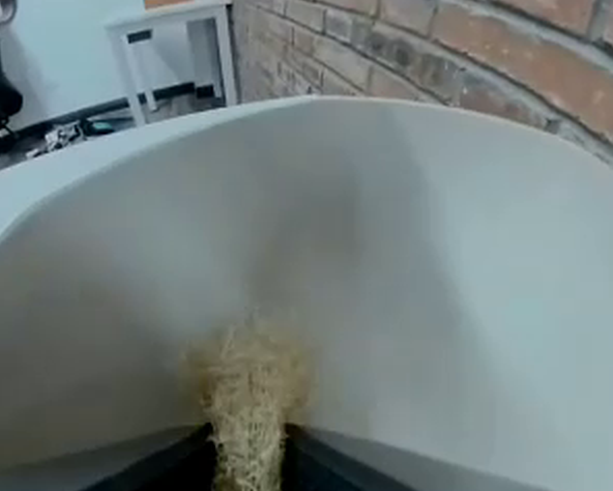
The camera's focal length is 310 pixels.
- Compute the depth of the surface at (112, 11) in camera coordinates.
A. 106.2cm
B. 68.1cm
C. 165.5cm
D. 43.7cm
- C
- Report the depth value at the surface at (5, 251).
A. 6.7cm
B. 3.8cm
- A
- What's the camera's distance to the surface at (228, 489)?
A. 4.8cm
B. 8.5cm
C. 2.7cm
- B
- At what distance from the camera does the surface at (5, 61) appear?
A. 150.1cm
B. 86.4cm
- A
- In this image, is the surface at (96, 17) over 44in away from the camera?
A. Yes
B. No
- A
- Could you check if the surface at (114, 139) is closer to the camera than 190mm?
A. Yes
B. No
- B
